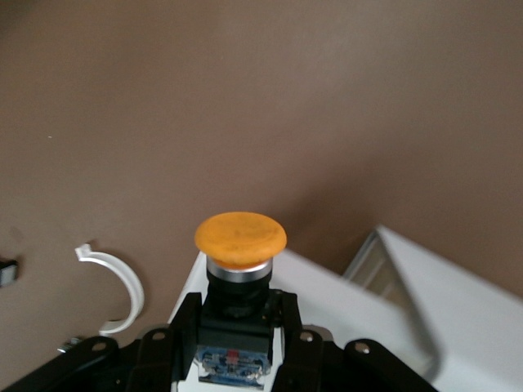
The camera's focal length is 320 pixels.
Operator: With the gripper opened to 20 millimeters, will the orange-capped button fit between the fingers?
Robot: no
